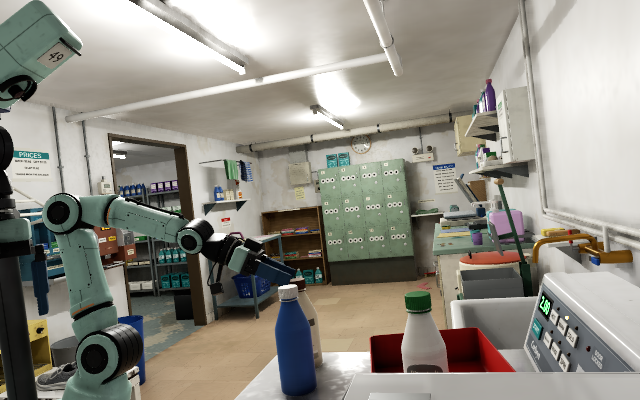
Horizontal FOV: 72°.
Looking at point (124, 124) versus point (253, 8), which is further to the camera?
point (124, 124)

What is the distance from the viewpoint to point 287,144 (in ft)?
19.62

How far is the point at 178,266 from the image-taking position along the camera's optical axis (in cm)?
736.6

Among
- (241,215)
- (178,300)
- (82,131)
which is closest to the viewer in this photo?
(82,131)

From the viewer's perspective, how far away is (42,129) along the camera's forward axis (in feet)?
10.36

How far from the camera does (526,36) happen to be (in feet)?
7.20

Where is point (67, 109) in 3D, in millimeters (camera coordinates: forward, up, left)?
(3382, 700, 1954)

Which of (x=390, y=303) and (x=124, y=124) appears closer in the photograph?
(x=124, y=124)

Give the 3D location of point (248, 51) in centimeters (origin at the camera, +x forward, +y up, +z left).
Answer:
(256.7, 87.2, 42.0)

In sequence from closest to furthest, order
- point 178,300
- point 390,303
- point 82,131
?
point 82,131, point 390,303, point 178,300

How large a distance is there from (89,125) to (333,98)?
2.10m

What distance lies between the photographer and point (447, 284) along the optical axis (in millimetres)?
2834

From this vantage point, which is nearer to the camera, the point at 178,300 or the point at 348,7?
the point at 348,7

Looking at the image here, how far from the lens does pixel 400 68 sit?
2539mm

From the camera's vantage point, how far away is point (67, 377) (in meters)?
2.25

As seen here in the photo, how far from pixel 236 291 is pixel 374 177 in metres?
2.40

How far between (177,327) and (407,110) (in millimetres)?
3656

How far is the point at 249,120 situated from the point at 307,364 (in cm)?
406.8

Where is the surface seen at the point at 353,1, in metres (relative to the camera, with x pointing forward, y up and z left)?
(2.060, 0.936, -0.158)

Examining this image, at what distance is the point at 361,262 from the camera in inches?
242.67

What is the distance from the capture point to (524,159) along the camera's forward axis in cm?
239.2

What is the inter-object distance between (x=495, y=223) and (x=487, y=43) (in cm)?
121.4

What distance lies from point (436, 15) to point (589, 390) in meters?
2.33
